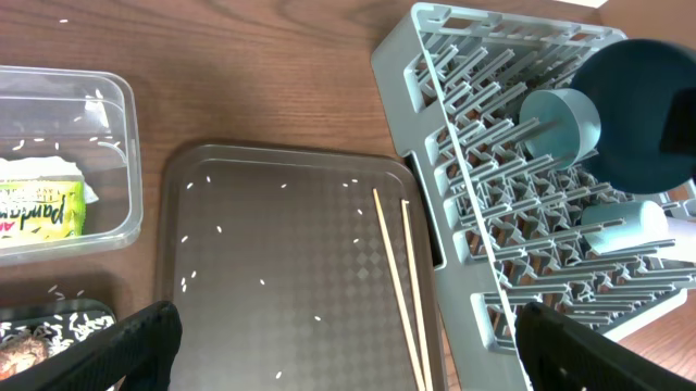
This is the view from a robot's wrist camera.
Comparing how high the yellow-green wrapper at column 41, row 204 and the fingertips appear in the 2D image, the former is higher.
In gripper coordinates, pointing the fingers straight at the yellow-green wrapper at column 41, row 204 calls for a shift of 24.7 cm left and 5.7 cm down.
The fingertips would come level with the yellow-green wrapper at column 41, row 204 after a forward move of 17.6 cm.
